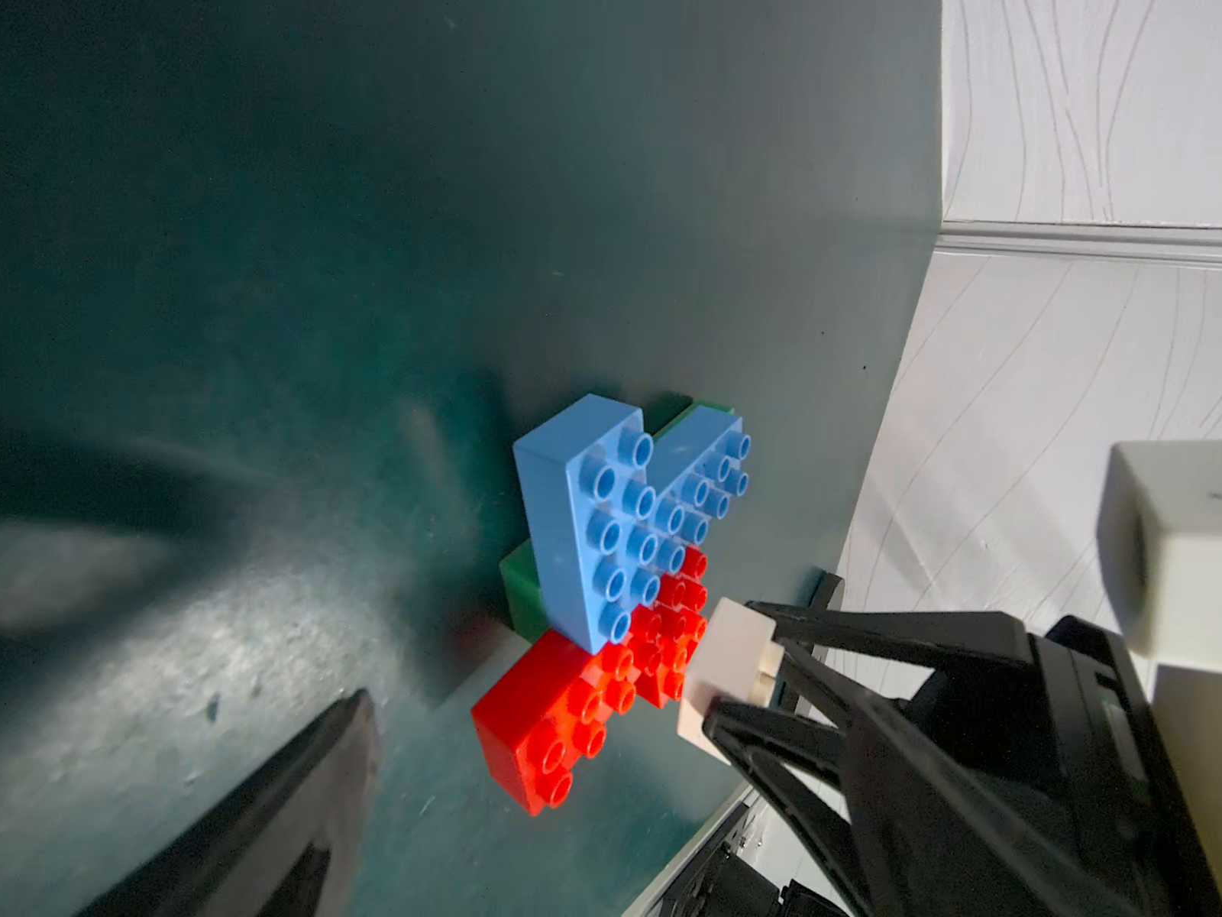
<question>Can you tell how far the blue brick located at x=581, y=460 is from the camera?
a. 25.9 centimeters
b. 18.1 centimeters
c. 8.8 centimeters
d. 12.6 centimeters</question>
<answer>d. 12.6 centimeters</answer>
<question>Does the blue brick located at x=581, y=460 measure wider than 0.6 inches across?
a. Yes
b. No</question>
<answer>a. Yes</answer>
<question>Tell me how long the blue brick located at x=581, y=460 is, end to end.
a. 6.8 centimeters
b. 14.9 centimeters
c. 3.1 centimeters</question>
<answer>a. 6.8 centimeters</answer>
